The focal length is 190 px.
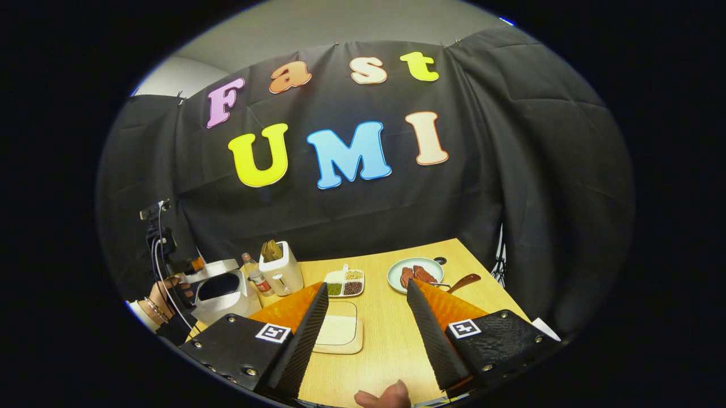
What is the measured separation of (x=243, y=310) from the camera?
0.336 m

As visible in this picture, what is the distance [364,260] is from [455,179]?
0.617m

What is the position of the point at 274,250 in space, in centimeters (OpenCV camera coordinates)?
(-32.2, 17.3, 59.8)

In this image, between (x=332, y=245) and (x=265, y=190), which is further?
(x=332, y=245)

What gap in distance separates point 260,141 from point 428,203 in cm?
86.0

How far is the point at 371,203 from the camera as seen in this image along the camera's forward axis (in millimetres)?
832

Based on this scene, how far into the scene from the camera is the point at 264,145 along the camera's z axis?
0.698 meters

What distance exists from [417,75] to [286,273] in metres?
1.179

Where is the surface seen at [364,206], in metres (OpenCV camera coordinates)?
(0.008, -0.010, 0.834)

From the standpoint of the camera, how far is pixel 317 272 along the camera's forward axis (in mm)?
722

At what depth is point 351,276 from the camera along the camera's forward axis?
0.651m

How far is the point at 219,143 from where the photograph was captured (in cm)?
64.4

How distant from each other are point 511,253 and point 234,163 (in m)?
1.409

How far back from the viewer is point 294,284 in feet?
1.910

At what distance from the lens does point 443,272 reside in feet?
1.897

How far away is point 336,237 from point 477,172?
80.1 cm

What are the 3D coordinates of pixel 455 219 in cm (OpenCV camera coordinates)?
(47.4, 6.1, 85.8)

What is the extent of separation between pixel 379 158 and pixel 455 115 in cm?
49.3

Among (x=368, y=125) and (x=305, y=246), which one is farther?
(x=305, y=246)

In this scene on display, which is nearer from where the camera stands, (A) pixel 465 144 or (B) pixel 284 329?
(B) pixel 284 329

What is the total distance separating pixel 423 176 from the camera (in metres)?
0.809
